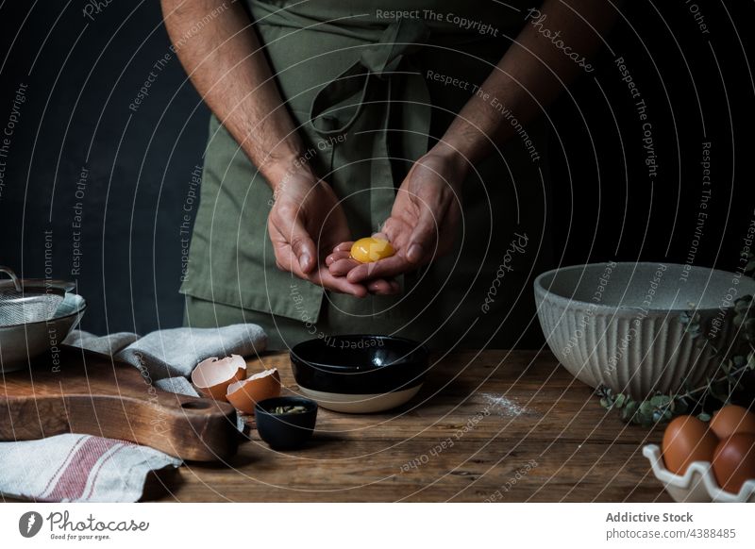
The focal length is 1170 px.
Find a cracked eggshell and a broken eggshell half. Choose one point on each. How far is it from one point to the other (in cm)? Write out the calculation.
Cracked eggshell: at (254, 390), depth ≈ 108.6 cm
Broken eggshell half: at (218, 375), depth ≈ 114.2 cm
Offset across the image ≈ 4.2 cm
Depth offset = 114.2 - 108.6 = 5.6 cm
Total distance = sqrt(offset across the image^2 + depth offset^2) = sqrt(4.2^2 + 5.6^2) = 7.0 cm
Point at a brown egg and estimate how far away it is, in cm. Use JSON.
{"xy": [687, 443], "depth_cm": 91.3}
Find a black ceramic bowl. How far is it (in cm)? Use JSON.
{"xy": [360, 372], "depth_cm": 105.6}
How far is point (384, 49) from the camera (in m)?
1.29
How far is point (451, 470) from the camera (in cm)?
97.4
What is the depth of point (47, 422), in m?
1.02
